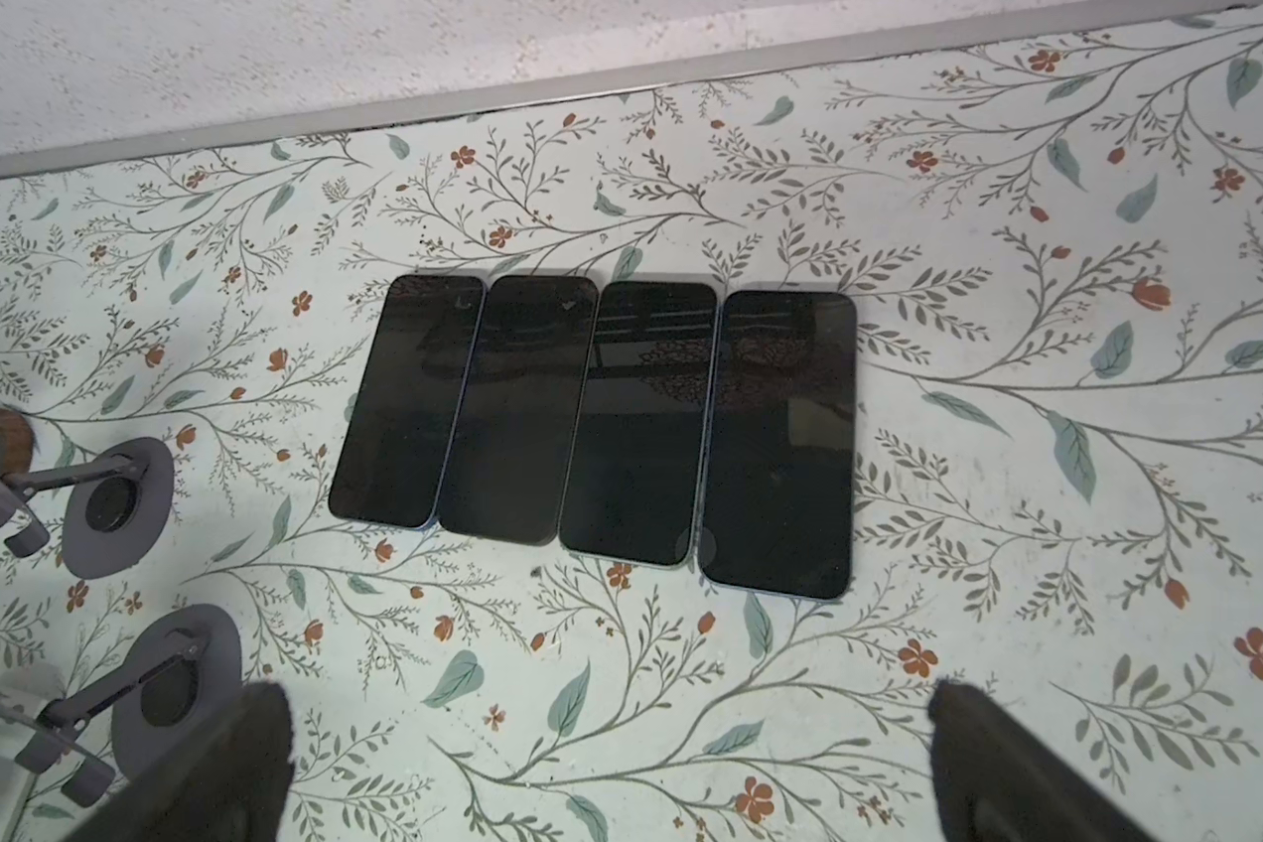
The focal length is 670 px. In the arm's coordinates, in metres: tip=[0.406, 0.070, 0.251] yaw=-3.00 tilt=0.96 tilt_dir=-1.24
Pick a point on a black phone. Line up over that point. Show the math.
Black phone: at (629, 514)
Where the gripper would land: (744, 707)
Gap right in the picture: about -0.050 m
Gap up in the picture: about 0.083 m
Picture right, in the arm's axes = (cos(yaw), sin(yaw)) = (cos(-3.00), sin(-3.00)) = (-0.990, -0.141)
Picture up, in the arm's axes = (-sin(yaw), cos(yaw)) = (0.141, -0.990)
Move = gap right * picture right + gap up * picture up = -0.050 * (-0.990, -0.141) + 0.083 * (0.141, -0.990) = (0.061, -0.075) m
Target = tip + move = (0.406, 0.070) + (0.061, -0.075) = (0.467, -0.005) m
Length of the move = sqrt(0.061^2 + (-0.075)^2) = 0.097 m
Lined up before the move (within 0.02 m)? 0.097 >= 0.02, so no
